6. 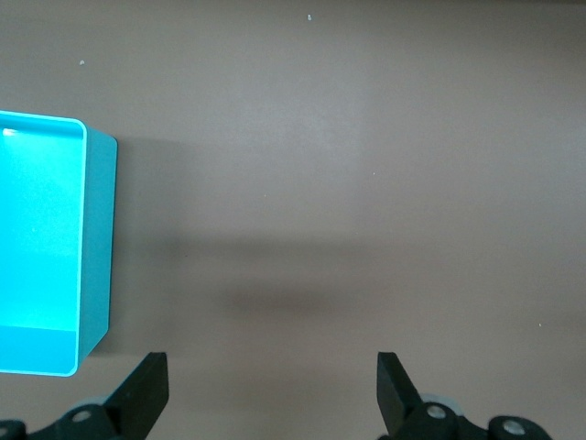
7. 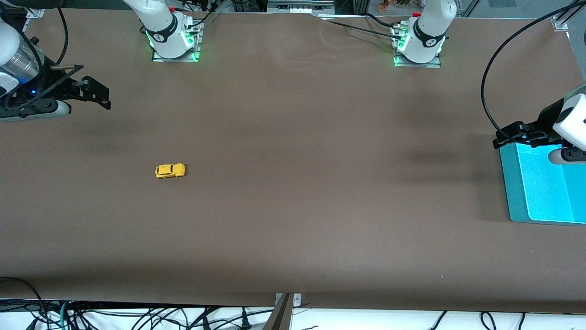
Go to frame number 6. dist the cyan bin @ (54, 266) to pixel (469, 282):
62 centimeters
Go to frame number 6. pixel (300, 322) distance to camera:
55 centimeters
